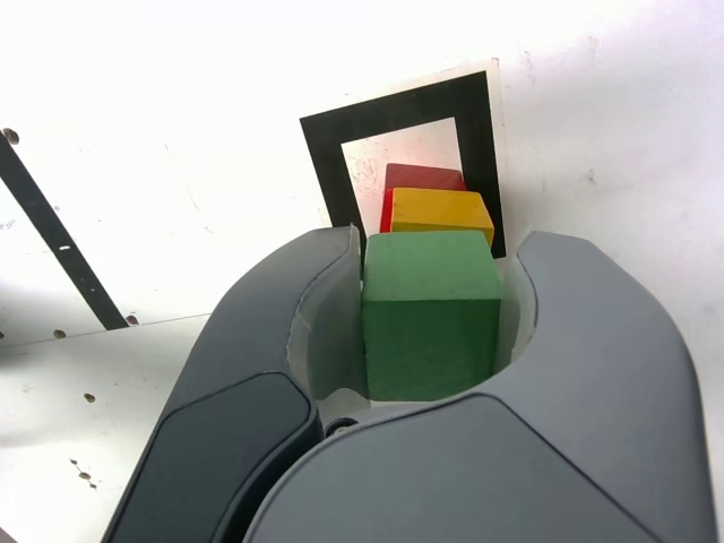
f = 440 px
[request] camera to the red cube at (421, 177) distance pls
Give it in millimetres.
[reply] Looks like 242 mm.
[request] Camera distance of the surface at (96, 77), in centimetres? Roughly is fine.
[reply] I'd say 23 cm.
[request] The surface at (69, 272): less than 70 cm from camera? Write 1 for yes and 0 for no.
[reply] 1
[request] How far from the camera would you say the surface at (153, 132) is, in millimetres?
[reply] I'd say 246 mm.
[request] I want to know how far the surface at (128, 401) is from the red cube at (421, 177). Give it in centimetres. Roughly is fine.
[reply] 30 cm
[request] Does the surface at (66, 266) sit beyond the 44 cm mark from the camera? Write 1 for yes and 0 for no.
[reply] 0
